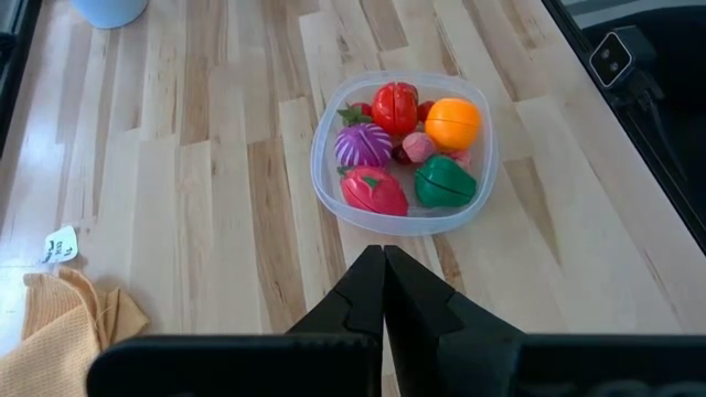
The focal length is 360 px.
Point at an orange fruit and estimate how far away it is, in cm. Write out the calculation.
Pixel: (452, 125)
Opposite edges: (425, 124), (480, 124)
Size in the image = 480 - 425 = 55 px
Actual size ≈ 5.2 cm
Depth = focal length * actual size / size in the image = 360 * 5.2 / 55 = 34.0 cm
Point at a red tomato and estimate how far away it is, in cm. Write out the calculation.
Pixel: (395, 97)
Opposite edges: (394, 83), (394, 133)
Size in the image = 133 - 83 = 50 px
Actual size ≈ 5.1 cm
Depth = focal length * actual size / size in the image = 360 * 5.1 / 50 = 36.7 cm
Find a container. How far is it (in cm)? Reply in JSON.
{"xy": [427, 221], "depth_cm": 33.4}
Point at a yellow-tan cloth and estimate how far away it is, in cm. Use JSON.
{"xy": [79, 319], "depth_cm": 34.1}
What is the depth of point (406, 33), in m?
0.458
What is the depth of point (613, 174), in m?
0.353
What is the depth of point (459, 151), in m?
0.357
